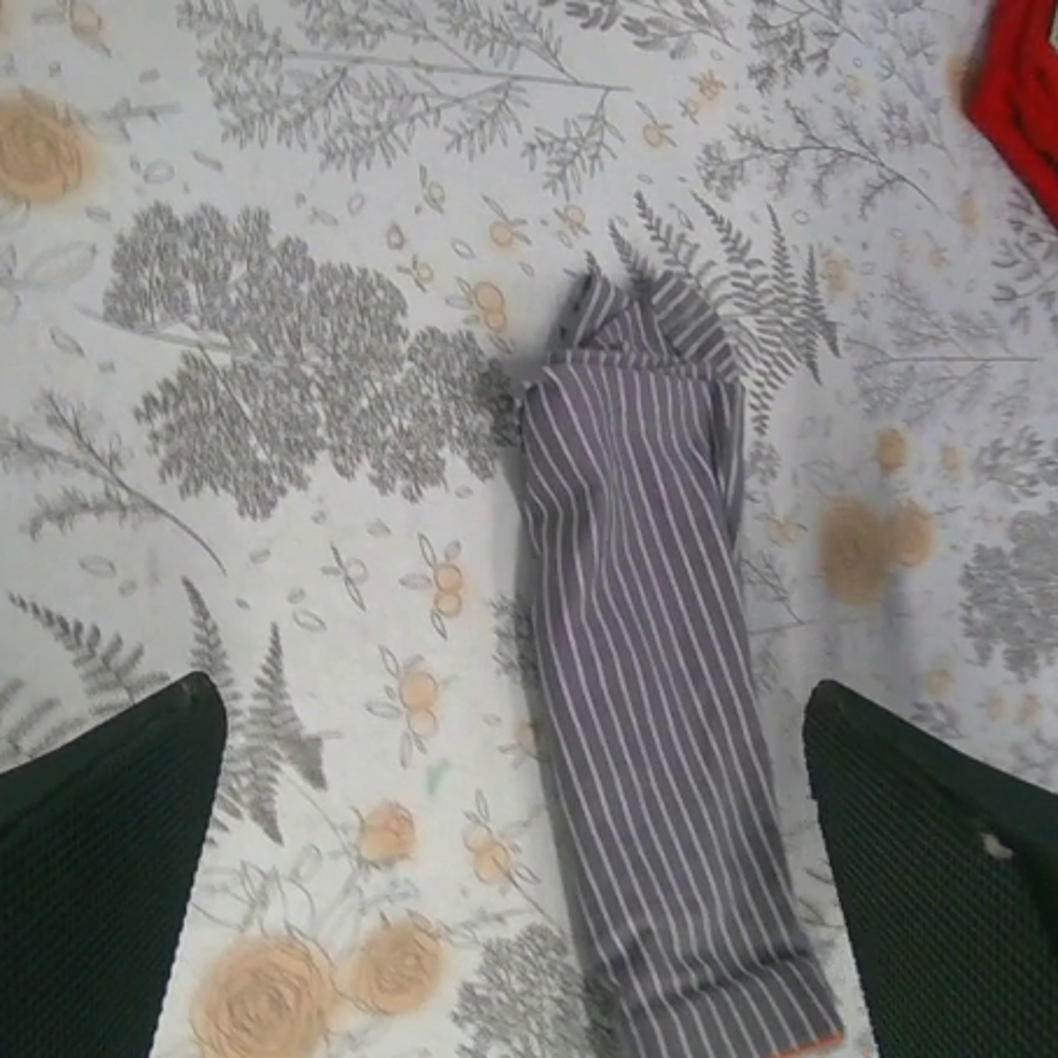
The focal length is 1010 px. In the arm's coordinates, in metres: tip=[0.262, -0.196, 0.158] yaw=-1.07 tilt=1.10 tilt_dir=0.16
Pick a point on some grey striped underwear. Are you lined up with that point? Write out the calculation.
Grey striped underwear: pixel (695, 942)
Where the gripper would land if it went straight down: (211, 694)
Error right in the image ≈ 0.155 m
Error up in the image ≈ -0.081 m
Image right, in the arm's axes = (cos(yaw), sin(yaw)) = (cos(-1.07), sin(-1.07)) = (0.480, -0.877)
Image up, in the arm's axes = (-sin(yaw), cos(yaw)) = (0.877, 0.480)
Move = error right × image right + error up × image up = 0.155 × (0.480, -0.877) + (-0.081) × (0.877, 0.480) = (0.003, -0.175) m
Target = tip + move = (0.262, -0.196) + (0.003, -0.175) = (0.265, -0.371) m
Length of the move = √(0.003² + (-0.175)²) = 0.175 m
Lined up (within 0.02 m)? 0.175 ≥ 0.02, so no
